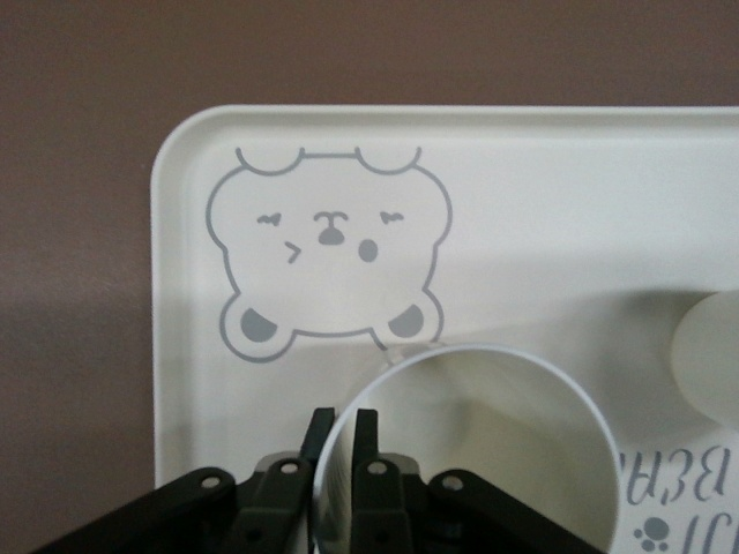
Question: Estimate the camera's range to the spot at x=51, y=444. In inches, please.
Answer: 7.3 inches from the camera.

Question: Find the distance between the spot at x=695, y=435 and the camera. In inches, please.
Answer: I'd say 7.8 inches.

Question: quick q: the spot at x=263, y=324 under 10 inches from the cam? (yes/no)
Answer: Yes

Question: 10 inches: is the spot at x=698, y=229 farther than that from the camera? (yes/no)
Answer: No

